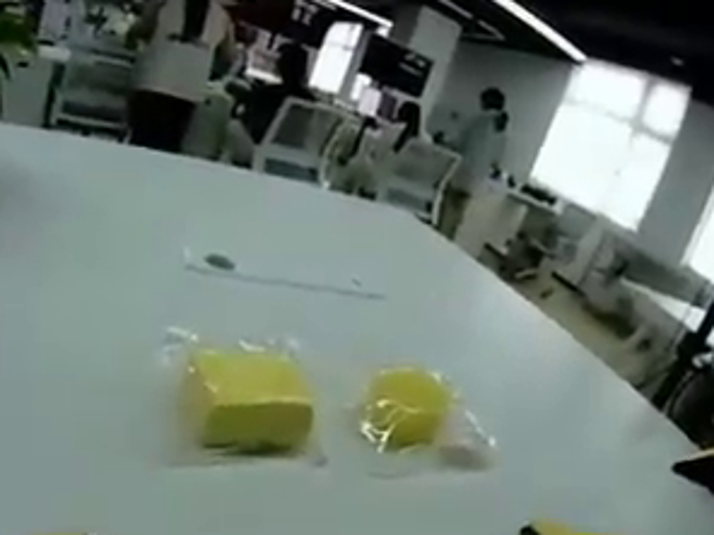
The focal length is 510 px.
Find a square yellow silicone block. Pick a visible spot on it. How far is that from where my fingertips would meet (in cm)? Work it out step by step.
Where the fingertips would meet: at (300, 499), depth ≈ 12.4 cm
Square yellow silicone block: at (244, 398), depth ≈ 35.8 cm
Ahead = object depth - fingertip depth = 35.8 - 12.4 = 23.4 cm
Right of the fingertips ≈ -4.5 cm
Down from the fingertips ≈ 1.8 cm
Total distance = √(ahead² + right² + down²) = √(23.4² + (-4.5)² + 1.8²) = 23.9 cm
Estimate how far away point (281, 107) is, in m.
2.606
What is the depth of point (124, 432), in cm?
33.8
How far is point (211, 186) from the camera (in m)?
0.977
